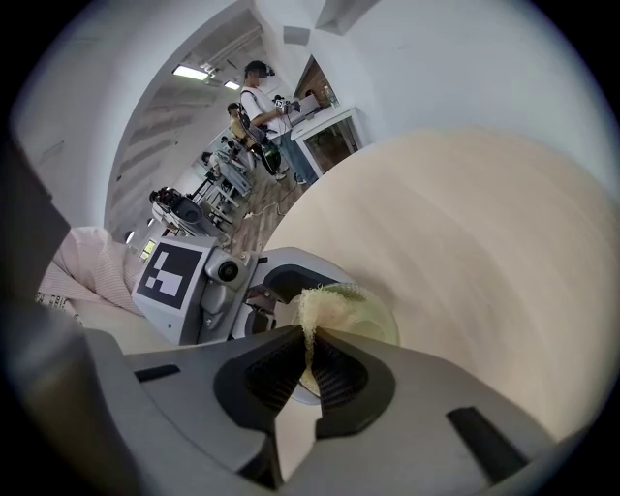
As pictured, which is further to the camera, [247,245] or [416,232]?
[247,245]

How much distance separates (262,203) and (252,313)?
280.6 centimetres

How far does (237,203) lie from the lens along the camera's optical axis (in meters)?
3.39

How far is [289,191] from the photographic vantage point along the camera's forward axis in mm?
2287

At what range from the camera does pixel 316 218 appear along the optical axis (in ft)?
1.03

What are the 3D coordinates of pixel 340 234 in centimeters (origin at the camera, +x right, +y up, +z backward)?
(5.2, 2.7, -25.9)

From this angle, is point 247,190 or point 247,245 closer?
point 247,245

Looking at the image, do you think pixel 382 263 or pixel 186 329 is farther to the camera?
pixel 382 263

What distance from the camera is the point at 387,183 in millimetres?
267

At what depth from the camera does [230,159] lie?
315.9cm

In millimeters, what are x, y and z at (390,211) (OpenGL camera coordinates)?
(136, 66, -230)

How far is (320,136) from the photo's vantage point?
9.594ft

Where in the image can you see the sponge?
(325, 299)

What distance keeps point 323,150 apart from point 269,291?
9.938ft

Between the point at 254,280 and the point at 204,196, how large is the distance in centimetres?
463.9

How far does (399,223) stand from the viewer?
0.21m

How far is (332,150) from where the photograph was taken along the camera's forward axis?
88.93 inches

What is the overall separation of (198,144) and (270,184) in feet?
13.73
